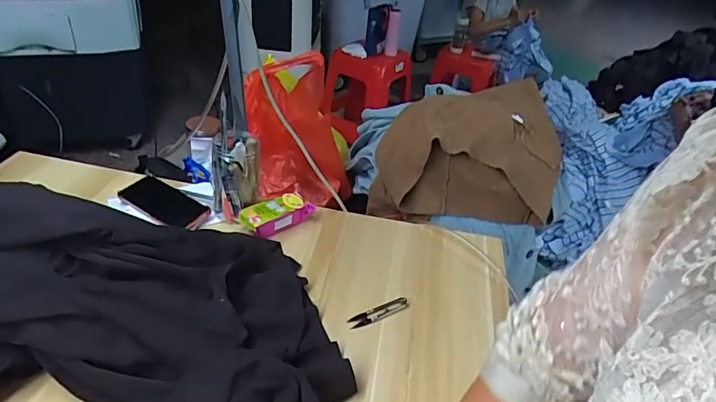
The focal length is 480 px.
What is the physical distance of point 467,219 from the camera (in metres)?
0.980

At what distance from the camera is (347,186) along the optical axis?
1115mm

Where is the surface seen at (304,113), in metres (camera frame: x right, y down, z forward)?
(-0.119, -0.194, 1.059)

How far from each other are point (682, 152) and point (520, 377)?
212 millimetres

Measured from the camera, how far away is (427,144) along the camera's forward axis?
0.925 m

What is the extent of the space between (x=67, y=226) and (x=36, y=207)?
0.230 ft

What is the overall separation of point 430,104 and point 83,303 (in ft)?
2.361

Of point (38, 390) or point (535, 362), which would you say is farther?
point (38, 390)

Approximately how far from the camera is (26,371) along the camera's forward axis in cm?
57.6

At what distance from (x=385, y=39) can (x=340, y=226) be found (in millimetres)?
1657

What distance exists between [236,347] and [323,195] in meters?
0.507

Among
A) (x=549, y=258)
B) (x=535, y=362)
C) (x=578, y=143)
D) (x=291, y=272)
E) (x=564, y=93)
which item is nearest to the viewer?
(x=535, y=362)

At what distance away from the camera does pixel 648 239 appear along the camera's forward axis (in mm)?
255

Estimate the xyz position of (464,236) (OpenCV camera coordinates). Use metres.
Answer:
(0.205, 0.068, 0.917)

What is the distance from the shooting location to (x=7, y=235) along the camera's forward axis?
605 mm

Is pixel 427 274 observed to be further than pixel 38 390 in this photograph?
Yes

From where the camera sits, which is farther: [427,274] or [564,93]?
[564,93]

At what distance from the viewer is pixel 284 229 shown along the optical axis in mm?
857

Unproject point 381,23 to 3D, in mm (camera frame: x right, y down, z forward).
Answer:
(111, -839, 2249)

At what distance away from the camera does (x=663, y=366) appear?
232mm

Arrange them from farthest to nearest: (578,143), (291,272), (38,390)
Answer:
1. (578,143)
2. (291,272)
3. (38,390)

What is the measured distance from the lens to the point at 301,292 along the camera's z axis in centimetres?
74.3

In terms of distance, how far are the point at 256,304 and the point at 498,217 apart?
54.2 cm
